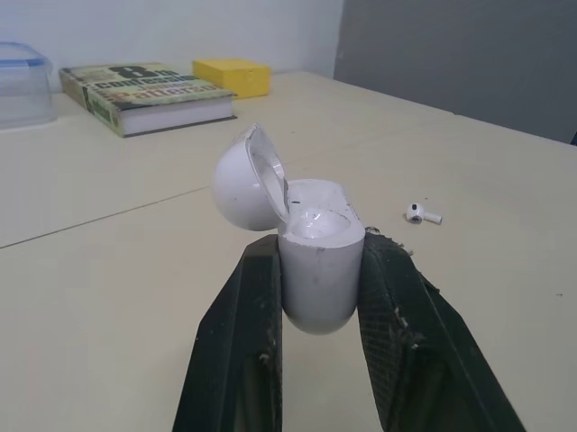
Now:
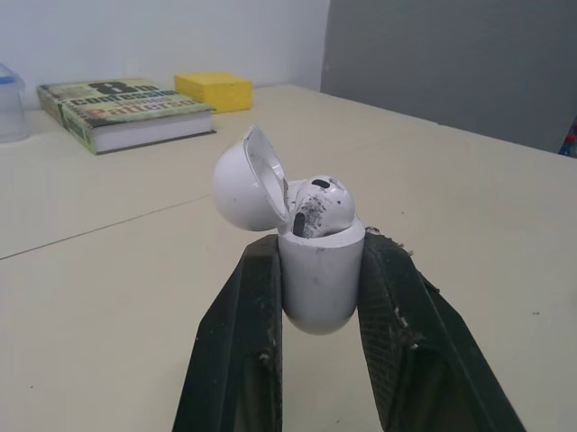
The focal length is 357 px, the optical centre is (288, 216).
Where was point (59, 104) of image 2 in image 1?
[84, 87]
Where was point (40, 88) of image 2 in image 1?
[62, 71]
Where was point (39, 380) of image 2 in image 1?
[102, 342]
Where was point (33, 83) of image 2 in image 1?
[57, 66]
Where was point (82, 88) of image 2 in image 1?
[104, 72]
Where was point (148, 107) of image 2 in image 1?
[171, 91]
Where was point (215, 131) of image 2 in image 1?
[236, 117]
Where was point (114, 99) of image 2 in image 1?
[136, 83]
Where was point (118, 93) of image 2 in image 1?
[139, 77]
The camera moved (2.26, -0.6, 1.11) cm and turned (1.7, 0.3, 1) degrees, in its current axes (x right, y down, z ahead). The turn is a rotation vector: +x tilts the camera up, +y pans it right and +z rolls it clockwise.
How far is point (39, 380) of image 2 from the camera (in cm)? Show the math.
Same point in image 1: (102, 342)
Lens distortion: small
Corrected for the turn = (102, 342) rotated by (-1.7, -0.3, -1) degrees = (100, 358)
Parallax in x = 100 − 39 = 61 px
Pixels from centre = 100 − 288 = -188 px
Depth = (focal length × move right − pixels from centre × move ahead) / parallax = (357 × 2.26 − (-188) × 1.11) / 61 = (806.82 − (-208.68)) / 61 = 1015.5 / 61 = 16.6 cm
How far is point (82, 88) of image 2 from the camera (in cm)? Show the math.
Same point in image 1: (104, 72)
Lens distortion: small
Corrected for the turn = (104, 72) rotated by (-1.7, -0.3, -1) degrees = (101, 87)
Parallax in x = 101 − 82 = 19 px
Pixels from centre = 101 − 288 = -187 px
Depth = (focal length × move right − pixels from centre × move ahead) / parallax = (357 × 2.26 − (-187) × 1.11) / 19 = (806.82 − (-207.57)) / 19 = 1014.39 / 19 = 53.4 cm
